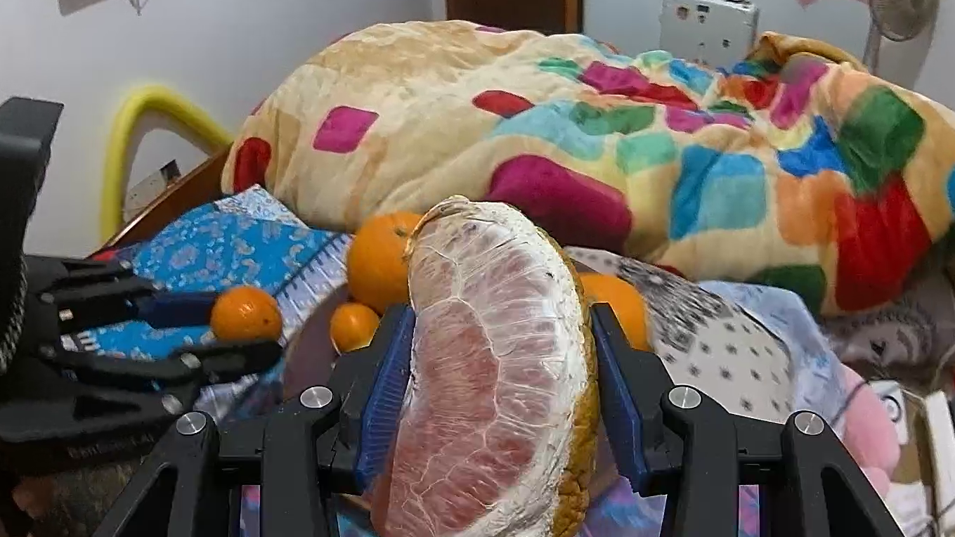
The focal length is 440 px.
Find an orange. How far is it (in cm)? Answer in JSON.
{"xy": [377, 265], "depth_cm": 22.8}
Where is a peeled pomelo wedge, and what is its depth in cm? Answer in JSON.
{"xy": [482, 483], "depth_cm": 8.1}
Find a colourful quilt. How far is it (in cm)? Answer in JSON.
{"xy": [818, 179], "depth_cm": 42.4}
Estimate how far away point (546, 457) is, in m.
0.081
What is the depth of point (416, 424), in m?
0.097
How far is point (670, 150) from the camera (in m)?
0.487
